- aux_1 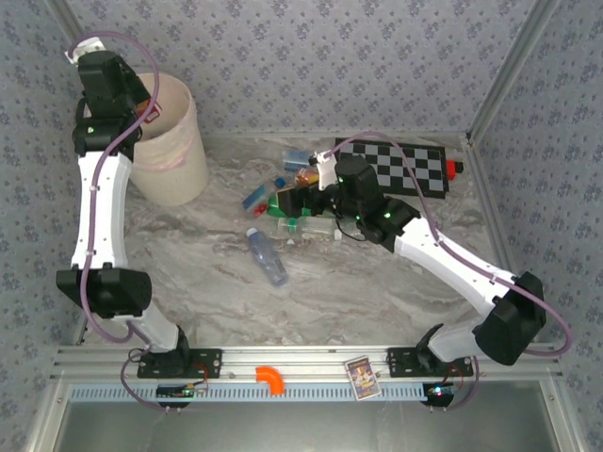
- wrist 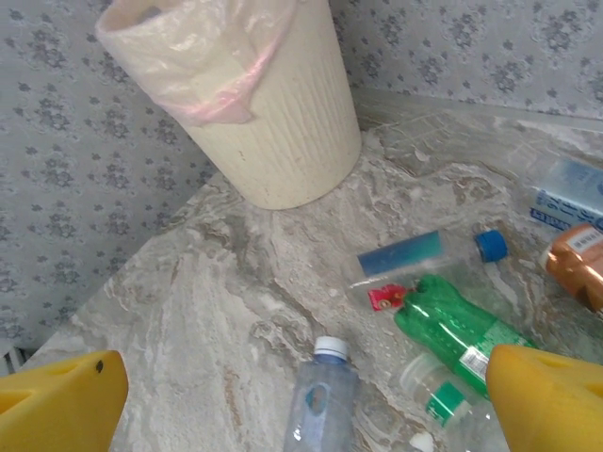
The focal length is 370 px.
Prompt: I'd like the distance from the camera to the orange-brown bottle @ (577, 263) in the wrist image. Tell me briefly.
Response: It's about 30.1 centimeters away.

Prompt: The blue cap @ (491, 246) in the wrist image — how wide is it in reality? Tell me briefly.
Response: It's about 2.6 centimeters across.

